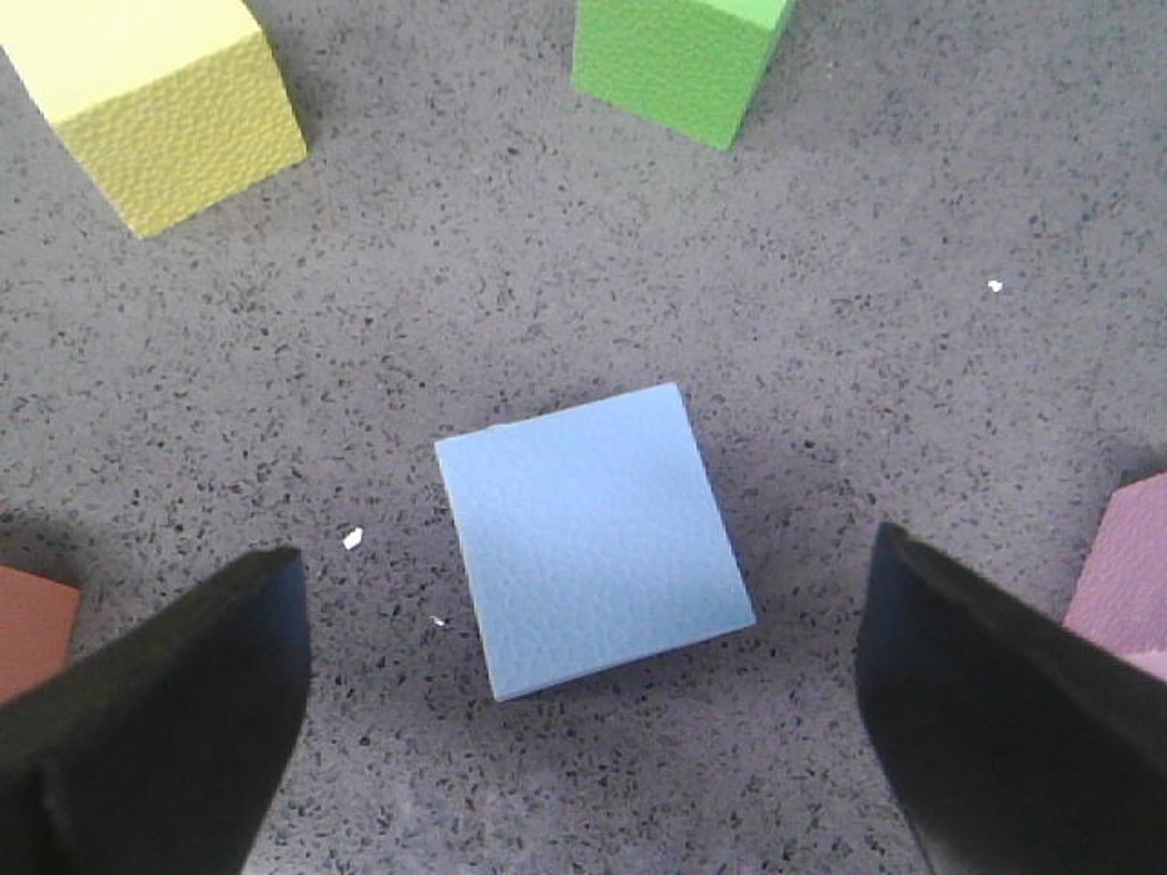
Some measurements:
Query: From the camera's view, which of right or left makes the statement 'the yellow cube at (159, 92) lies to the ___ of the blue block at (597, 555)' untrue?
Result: Right
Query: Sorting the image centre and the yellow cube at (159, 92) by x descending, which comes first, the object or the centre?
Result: The centre
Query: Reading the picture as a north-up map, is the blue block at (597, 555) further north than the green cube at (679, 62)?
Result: No
